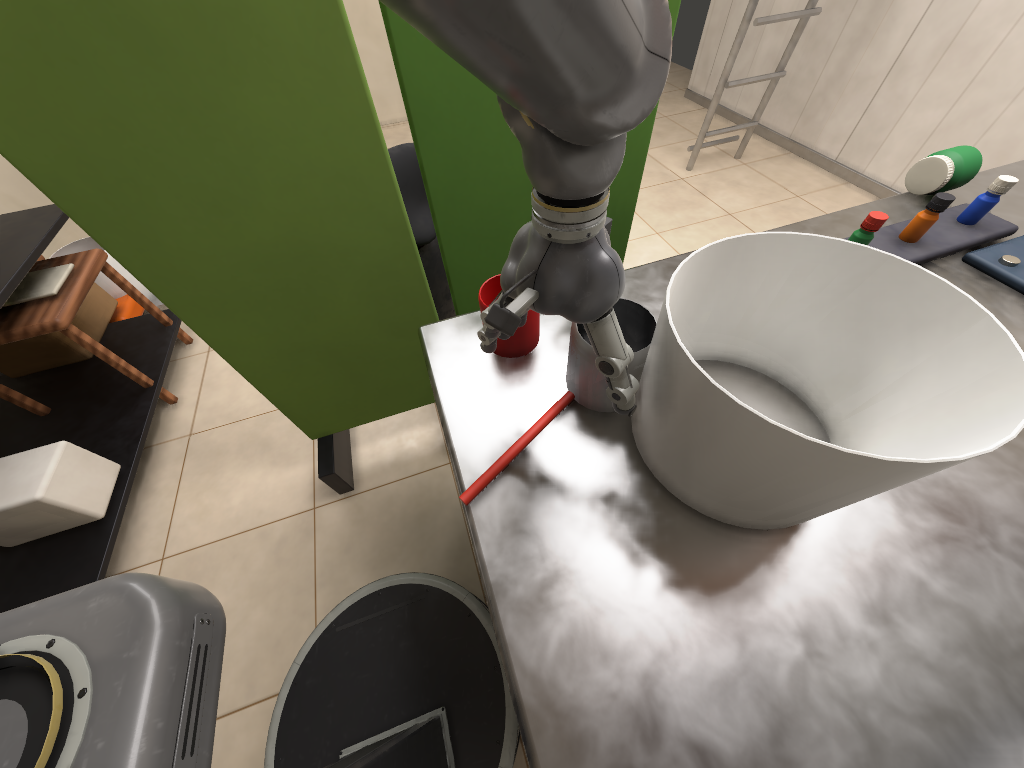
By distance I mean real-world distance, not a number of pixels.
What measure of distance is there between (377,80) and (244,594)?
4274 millimetres

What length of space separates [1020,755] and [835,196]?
3.239 metres

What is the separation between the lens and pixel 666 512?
18.51 inches

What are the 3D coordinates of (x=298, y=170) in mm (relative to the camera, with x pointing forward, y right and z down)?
(734, -430, -430)

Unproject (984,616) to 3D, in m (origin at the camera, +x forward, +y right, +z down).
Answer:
(0.388, 0.504, 0.248)

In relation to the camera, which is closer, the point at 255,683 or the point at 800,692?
the point at 800,692

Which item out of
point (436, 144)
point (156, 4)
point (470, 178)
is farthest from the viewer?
point (470, 178)

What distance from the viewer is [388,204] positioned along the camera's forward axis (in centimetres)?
83.8

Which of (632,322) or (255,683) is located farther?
(255,683)

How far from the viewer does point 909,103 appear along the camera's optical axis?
220.4cm

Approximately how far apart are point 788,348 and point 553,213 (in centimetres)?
45.5

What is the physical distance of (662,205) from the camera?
256.6 cm

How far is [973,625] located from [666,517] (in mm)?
312

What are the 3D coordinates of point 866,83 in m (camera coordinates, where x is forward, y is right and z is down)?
(2.365, 2.301, -1.951)

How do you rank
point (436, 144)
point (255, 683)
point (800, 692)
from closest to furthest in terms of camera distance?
point (800, 692) < point (436, 144) < point (255, 683)

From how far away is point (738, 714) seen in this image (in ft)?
1.165

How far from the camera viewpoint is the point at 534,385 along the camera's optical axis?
0.600 metres

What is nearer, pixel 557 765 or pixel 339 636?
pixel 557 765

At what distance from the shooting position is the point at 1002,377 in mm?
315

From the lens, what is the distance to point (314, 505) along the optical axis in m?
1.439

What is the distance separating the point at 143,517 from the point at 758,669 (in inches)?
80.50

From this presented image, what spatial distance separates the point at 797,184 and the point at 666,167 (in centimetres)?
91.6

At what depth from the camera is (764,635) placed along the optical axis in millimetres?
390
